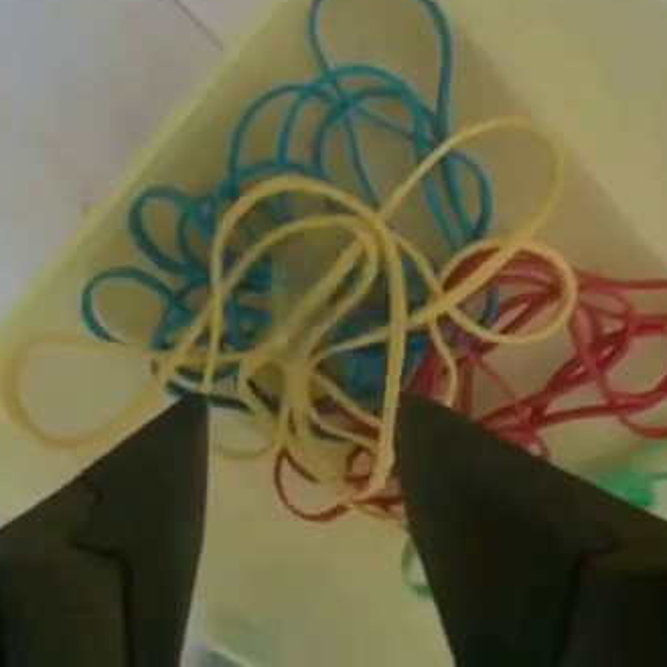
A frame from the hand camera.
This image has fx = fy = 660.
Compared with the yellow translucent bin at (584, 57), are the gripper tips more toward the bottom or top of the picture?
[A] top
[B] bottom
[B] bottom

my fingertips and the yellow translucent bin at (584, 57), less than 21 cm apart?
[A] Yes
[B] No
[A] Yes

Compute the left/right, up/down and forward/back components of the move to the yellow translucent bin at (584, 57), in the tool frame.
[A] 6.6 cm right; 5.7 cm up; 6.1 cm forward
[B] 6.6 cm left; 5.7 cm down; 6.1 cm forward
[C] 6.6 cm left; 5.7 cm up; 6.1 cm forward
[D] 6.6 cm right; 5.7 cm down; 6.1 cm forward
[A] 6.6 cm right; 5.7 cm up; 6.1 cm forward

